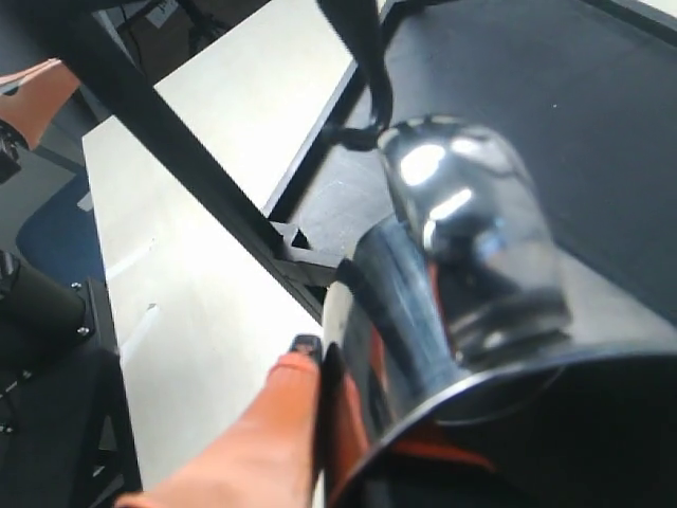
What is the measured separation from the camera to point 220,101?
2.585ft

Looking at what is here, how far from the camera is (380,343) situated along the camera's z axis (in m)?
0.088

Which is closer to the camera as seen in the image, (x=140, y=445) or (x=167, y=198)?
(x=140, y=445)

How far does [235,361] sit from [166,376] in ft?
0.251

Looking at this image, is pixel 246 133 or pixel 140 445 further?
pixel 246 133

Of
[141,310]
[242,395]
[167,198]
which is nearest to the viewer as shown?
[242,395]

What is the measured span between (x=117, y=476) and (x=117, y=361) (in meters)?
0.109

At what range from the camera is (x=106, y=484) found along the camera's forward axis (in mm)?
471

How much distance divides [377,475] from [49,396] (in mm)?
557

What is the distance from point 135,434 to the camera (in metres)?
0.469

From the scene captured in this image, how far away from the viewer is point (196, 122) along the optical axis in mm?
782

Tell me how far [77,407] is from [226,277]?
0.182 meters

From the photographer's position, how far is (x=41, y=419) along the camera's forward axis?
0.509m

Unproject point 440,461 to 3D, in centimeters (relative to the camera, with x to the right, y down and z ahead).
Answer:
(1.3, 3.0, 6.9)

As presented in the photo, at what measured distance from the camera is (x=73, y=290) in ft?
1.869

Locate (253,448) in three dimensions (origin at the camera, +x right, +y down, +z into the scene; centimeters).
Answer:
(-1.1, 3.0, 7.1)

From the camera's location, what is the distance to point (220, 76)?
2.754 ft
